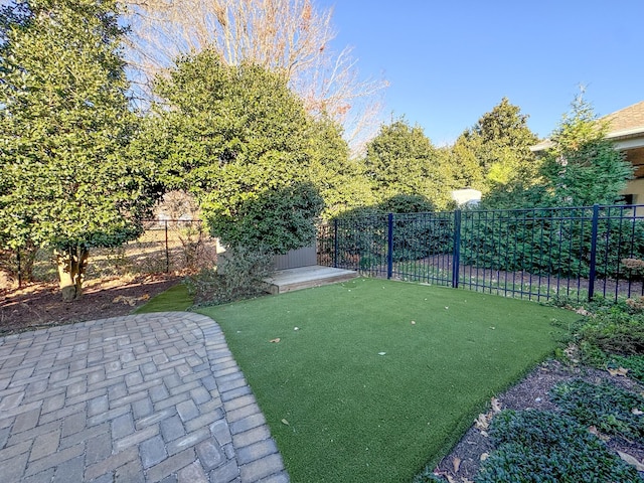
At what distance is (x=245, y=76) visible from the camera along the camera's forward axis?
6.44m

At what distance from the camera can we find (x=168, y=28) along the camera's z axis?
33.4ft

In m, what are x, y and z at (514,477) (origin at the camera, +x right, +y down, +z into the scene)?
(0.99, 1.21, 1.52)

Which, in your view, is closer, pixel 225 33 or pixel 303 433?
pixel 303 433

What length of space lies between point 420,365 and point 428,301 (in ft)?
7.72

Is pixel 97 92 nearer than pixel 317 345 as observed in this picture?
No

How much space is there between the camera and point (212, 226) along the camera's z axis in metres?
6.16

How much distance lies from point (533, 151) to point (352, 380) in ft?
29.7

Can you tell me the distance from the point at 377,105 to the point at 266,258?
38.2 feet

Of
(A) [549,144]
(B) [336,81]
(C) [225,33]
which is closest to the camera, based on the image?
(A) [549,144]

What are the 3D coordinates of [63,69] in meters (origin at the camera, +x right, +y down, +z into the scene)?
(-4.00, -2.66, 4.57)

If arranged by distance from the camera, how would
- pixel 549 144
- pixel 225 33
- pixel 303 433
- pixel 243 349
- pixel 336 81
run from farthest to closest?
pixel 336 81 → pixel 225 33 → pixel 549 144 → pixel 243 349 → pixel 303 433

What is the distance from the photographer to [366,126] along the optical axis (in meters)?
14.9

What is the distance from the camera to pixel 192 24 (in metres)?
10.5

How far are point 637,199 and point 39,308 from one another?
16159mm

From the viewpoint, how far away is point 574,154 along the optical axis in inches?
282

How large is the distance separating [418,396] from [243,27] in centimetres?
1319

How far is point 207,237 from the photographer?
27.6 ft

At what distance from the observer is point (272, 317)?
14.3ft

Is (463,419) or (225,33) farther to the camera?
(225,33)

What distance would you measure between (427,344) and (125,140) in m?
5.85

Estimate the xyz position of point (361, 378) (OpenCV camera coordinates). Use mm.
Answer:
(348, 1202, 2580)

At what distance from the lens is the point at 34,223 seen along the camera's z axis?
4461mm
